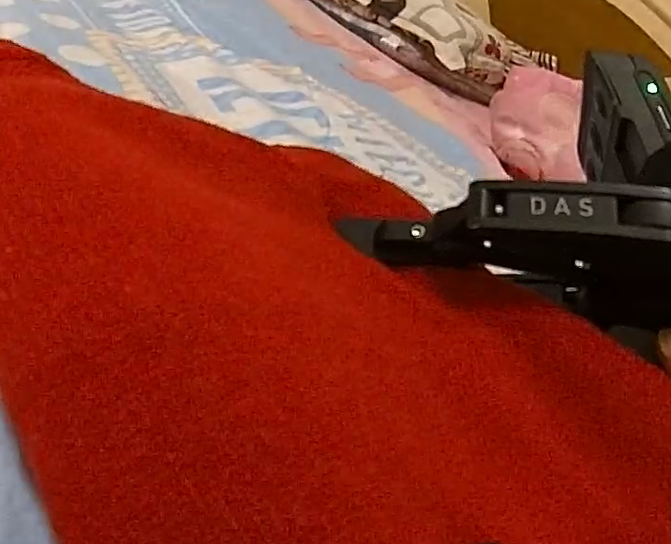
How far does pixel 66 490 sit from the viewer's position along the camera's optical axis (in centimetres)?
9.6

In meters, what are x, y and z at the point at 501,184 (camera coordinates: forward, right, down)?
(0.172, 0.052, -0.028)

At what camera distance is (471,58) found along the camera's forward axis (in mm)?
940

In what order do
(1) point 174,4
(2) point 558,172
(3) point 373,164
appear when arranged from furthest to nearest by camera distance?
(2) point 558,172
(1) point 174,4
(3) point 373,164

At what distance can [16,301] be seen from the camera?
11.4cm

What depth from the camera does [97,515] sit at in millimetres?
92

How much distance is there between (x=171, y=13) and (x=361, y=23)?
60.3 centimetres

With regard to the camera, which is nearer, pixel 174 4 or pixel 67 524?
pixel 67 524

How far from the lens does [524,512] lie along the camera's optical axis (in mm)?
121

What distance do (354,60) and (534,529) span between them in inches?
27.57

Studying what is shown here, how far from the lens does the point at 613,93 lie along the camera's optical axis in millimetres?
198

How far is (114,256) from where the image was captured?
0.122 meters

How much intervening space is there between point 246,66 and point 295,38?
25.9 centimetres

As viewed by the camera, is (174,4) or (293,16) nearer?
(174,4)

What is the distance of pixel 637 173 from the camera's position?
190 mm

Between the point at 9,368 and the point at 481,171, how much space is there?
1.737 ft

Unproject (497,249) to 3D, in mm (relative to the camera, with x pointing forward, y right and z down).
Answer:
(180, 52, -9)

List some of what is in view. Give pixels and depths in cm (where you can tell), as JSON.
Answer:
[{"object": "pink cloth", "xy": [540, 124], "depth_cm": 63.2}, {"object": "red knitted garment", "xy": [277, 423]}]
